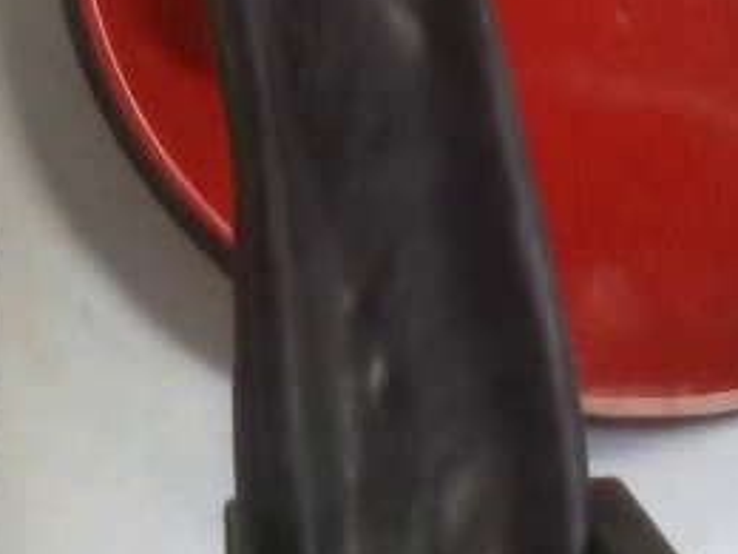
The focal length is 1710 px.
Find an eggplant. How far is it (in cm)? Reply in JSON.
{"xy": [410, 424], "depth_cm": 16.5}
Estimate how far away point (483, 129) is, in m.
0.175
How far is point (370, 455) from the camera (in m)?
0.164
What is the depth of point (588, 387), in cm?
37.6
